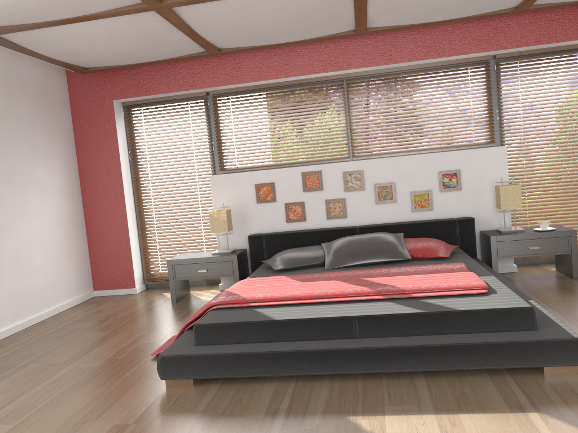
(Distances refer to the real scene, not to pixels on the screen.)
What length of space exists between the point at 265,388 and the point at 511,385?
1.21m

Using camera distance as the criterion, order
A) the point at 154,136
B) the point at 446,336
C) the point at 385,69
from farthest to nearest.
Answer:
the point at 154,136 > the point at 385,69 > the point at 446,336

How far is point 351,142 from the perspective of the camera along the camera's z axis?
5.17 meters

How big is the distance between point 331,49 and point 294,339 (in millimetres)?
3212

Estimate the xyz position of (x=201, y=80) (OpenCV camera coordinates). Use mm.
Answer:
(-907, -1402, 5171)

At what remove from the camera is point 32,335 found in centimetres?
416

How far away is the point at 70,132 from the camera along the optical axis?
5380 mm

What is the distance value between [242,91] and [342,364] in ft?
11.6

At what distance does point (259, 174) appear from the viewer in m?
5.06

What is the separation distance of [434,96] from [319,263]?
7.10 feet

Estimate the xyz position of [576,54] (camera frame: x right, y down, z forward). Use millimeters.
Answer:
(2774, -1568, 4838)

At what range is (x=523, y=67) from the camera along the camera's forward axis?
492cm

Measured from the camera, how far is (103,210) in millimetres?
5457

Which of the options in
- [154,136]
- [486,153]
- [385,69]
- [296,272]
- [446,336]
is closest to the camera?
[446,336]

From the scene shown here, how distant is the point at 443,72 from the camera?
497 centimetres

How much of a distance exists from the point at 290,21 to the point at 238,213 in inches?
78.2

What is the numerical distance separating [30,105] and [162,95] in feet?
4.15

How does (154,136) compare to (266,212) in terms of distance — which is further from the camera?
(154,136)

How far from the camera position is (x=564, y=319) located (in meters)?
3.27

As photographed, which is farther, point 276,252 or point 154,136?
point 154,136

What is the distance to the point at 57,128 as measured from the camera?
5.16m

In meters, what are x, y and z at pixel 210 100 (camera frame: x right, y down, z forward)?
(-0.84, -1.25, 5.38)

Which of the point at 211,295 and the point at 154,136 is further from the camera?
the point at 154,136
